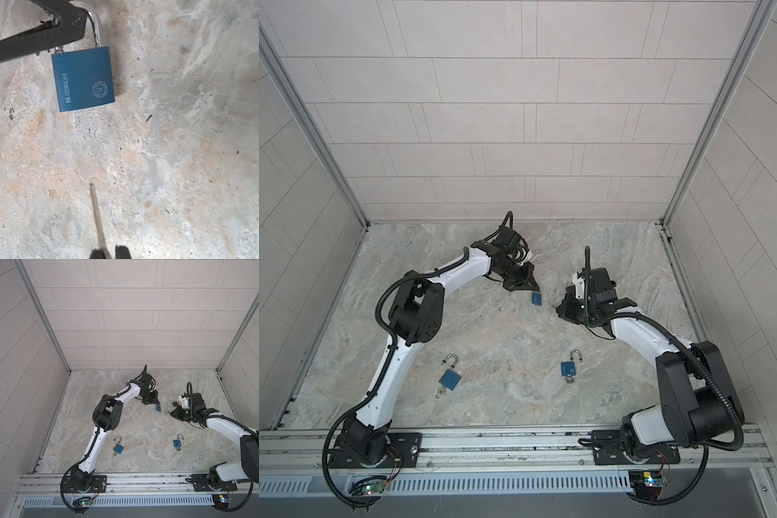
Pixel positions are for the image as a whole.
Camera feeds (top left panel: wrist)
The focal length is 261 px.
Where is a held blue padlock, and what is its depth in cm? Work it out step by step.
Location: (83, 79)
Endpoints: (52, 58), (108, 50)
Apparent size = √((108 − 52)² + (58 − 50)²) = 57 px
Physical size ≈ 3.7 cm
Depth = focal length × physical size ÷ apparent size = 261 × 3.7 ÷ 57 = 16.9 cm
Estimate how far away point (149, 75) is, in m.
0.168
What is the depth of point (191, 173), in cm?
15.4
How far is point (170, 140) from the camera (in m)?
0.161
